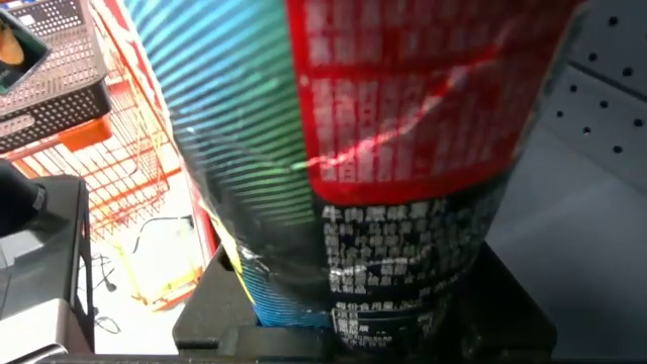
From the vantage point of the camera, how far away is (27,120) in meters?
0.54

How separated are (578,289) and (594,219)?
0.06 metres

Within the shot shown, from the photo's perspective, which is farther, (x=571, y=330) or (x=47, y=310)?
(x=47, y=310)

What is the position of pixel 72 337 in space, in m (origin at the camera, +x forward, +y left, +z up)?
(0.331, 0.253, -0.157)

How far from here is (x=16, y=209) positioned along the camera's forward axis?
1.255 ft

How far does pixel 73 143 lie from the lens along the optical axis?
60.3 cm

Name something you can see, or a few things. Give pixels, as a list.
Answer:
- red wire cart (132, 202)
- can (384, 152)

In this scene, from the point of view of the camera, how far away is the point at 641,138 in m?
0.21

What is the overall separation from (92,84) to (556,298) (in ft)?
2.27

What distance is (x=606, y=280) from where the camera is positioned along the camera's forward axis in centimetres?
20.5

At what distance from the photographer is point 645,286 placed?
20.0 centimetres

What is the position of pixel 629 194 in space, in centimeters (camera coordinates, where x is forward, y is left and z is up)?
(23.5, -22.1, -0.9)

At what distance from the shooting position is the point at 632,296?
0.20 metres

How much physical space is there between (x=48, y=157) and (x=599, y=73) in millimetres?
807

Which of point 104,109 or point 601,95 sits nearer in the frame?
point 601,95

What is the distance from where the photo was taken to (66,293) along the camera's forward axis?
1.149 feet

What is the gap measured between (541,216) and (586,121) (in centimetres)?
8.0

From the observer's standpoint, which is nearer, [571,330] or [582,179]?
[571,330]
